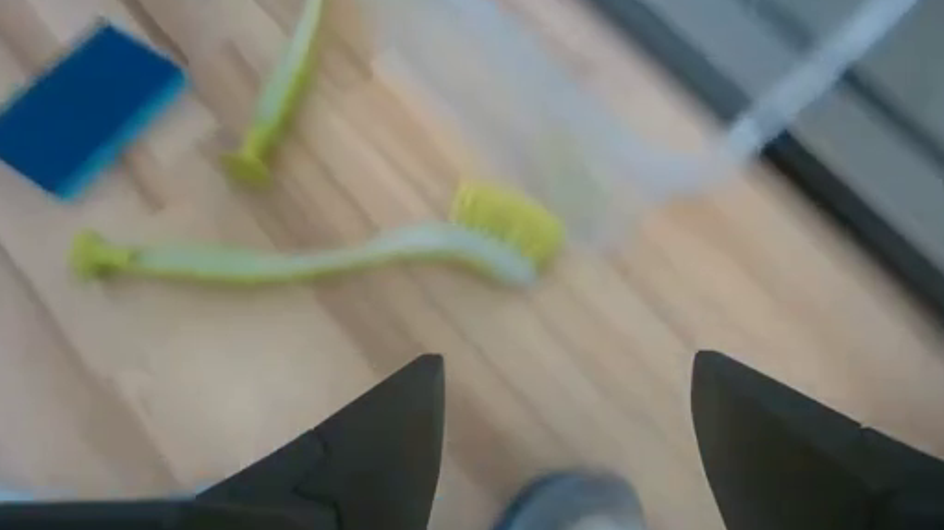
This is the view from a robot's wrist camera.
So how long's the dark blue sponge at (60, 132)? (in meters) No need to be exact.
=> 0.10
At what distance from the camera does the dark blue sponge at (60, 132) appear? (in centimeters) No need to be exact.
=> 35
